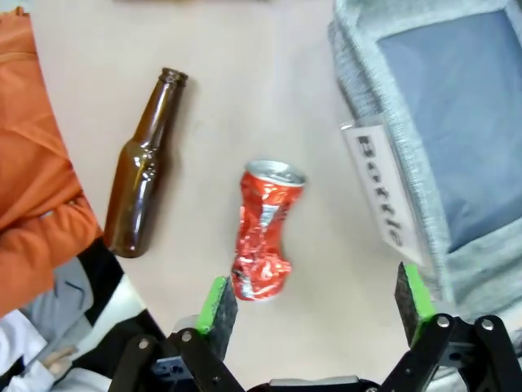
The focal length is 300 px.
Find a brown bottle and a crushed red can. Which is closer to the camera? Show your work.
Brown bottle: at (140, 167), depth ≈ 25.0 cm
Crushed red can: at (272, 184), depth ≈ 22.2 cm
Compare the depths: 22.2 < 25.0
Closer to the camera: crushed red can
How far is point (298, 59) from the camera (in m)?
0.239
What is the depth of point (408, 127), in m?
0.226
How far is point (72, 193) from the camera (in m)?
0.457
